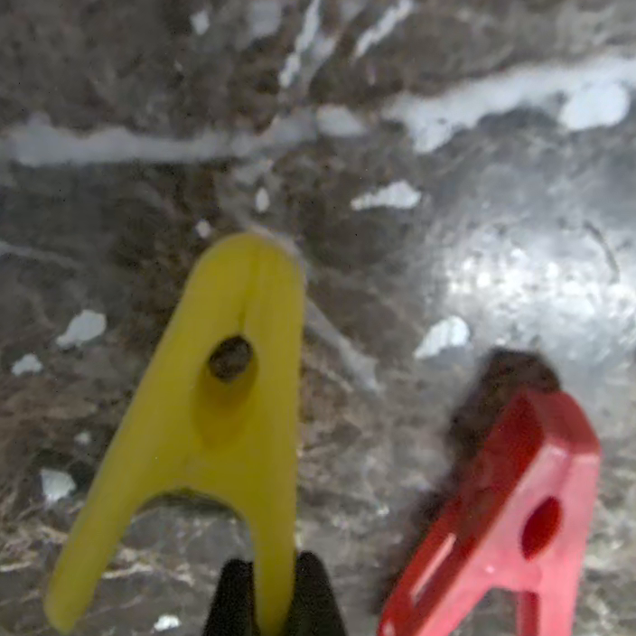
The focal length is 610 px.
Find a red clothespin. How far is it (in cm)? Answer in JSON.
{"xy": [506, 537], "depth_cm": 8.9}
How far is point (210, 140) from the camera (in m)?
0.08
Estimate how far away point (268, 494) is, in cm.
7.0
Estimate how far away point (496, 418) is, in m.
0.10
